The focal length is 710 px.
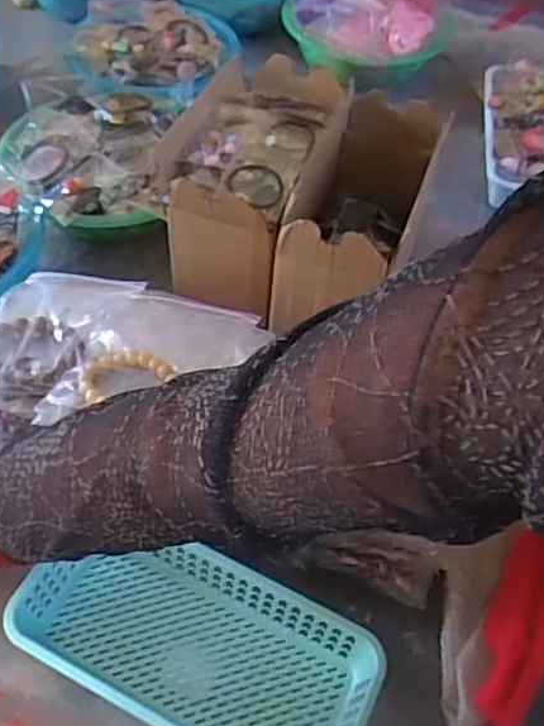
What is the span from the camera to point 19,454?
0.448m

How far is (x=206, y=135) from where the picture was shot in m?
0.678

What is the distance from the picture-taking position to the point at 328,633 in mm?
540

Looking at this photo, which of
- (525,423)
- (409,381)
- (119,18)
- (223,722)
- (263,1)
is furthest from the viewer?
(263,1)

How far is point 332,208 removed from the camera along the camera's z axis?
2.546 ft

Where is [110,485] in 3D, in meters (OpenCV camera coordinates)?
(-0.087, 0.066, 0.377)

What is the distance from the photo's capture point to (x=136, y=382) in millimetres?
527

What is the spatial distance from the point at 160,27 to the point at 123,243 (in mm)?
343

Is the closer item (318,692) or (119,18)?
(318,692)

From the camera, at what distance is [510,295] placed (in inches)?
8.80

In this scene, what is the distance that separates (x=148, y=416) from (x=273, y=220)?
0.330 metres

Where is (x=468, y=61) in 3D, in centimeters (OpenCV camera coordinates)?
(31.6, -48.5, 117.2)

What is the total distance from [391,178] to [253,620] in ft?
1.585

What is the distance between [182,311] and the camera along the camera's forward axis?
24.46 inches

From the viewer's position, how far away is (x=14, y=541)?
1.468 feet

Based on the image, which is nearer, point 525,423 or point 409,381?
point 525,423

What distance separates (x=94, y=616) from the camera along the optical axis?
0.555 meters

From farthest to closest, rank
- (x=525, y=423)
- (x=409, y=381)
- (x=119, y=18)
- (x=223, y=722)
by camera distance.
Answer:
1. (x=119, y=18)
2. (x=223, y=722)
3. (x=409, y=381)
4. (x=525, y=423)

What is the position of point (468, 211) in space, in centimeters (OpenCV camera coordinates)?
(24.1, -18.5, 88.4)

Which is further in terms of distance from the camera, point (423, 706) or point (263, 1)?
point (263, 1)

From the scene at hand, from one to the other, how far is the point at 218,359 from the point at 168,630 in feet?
0.718

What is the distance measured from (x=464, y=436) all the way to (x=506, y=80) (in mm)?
882

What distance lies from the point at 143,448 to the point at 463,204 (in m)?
0.650
